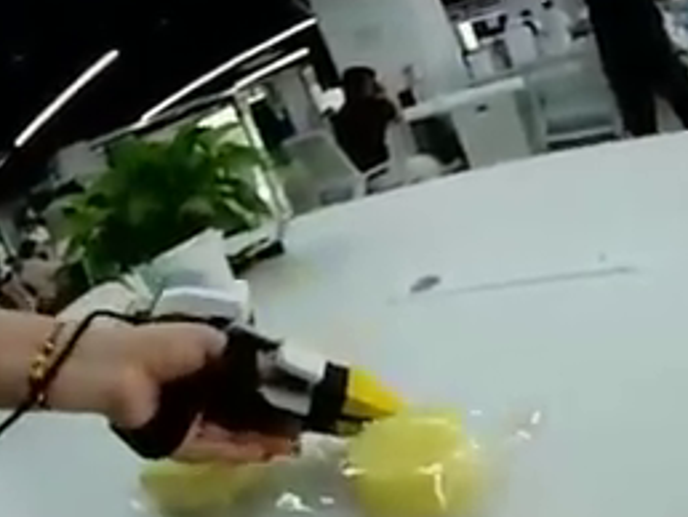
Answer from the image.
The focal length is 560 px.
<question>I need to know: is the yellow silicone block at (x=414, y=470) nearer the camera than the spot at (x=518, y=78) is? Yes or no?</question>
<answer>Yes.</answer>
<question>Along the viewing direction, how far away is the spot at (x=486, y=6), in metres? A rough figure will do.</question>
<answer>5.57 metres from the camera.</answer>
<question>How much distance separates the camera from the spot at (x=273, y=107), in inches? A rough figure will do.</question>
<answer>228 inches, roughly.</answer>
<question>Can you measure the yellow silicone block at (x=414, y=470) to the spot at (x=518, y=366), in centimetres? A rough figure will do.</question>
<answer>approx 16 centimetres</answer>
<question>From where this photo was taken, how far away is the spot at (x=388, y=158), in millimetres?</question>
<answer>I'd estimate 3300 millimetres.</answer>
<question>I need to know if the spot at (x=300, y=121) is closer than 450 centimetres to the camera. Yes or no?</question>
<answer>No.</answer>
